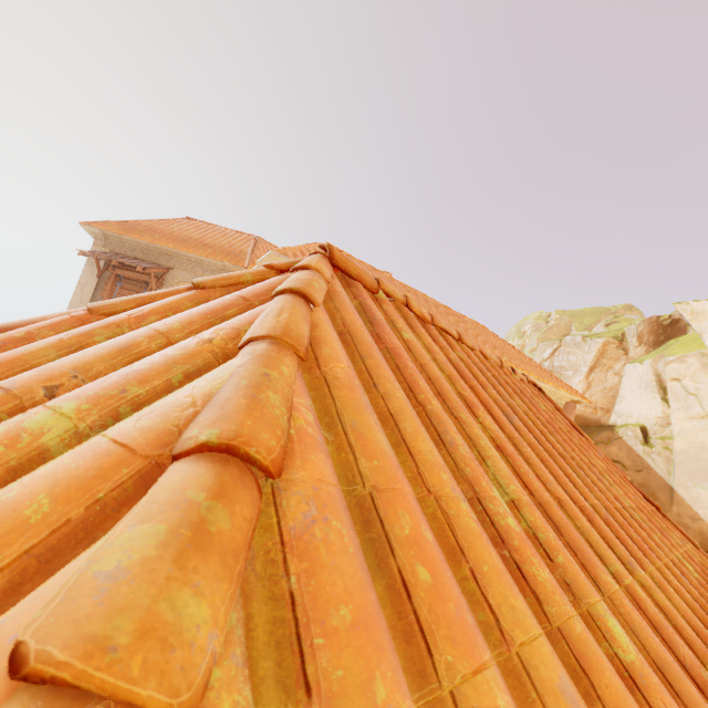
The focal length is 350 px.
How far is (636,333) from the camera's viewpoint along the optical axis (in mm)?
17422

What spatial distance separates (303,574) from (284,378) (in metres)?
0.43

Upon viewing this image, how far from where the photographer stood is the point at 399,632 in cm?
65

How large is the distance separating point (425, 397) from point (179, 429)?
3.35 feet

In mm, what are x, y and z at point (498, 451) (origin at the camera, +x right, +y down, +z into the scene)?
(684, 464, 1677)

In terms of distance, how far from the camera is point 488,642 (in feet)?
2.52

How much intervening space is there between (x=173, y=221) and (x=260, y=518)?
17.8 m

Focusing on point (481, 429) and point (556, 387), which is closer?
point (481, 429)

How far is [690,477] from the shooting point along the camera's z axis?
1252 centimetres

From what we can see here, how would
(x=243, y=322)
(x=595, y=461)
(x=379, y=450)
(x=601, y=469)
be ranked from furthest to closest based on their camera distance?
(x=595, y=461) > (x=601, y=469) > (x=243, y=322) > (x=379, y=450)

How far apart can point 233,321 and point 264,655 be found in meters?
0.91

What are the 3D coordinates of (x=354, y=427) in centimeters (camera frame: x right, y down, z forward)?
(0, 20, 96)

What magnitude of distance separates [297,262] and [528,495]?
60.9 inches

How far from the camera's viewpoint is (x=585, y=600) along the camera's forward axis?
112 cm

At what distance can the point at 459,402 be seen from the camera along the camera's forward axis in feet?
5.65

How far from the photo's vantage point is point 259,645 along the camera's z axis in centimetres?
49

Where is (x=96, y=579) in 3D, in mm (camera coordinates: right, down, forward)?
(-284, 248, 390)

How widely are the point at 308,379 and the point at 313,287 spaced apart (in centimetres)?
54

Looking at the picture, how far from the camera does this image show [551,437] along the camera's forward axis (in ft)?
8.39

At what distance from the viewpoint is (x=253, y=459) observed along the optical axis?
624 millimetres

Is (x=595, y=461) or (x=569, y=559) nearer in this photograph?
(x=569, y=559)

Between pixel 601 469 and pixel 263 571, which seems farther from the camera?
pixel 601 469

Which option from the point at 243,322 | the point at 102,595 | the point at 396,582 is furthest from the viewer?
the point at 243,322
